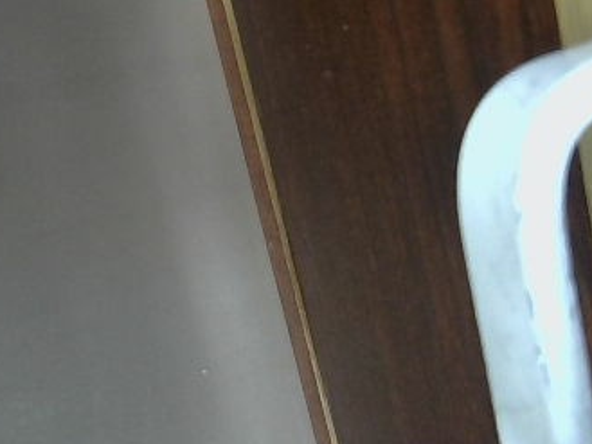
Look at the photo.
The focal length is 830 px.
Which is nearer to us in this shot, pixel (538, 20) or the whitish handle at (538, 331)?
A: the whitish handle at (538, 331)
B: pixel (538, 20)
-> A
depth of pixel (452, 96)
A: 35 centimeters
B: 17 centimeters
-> B
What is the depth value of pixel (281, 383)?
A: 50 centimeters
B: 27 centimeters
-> B
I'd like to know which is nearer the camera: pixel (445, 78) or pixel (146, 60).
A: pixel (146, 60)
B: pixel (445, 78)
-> B
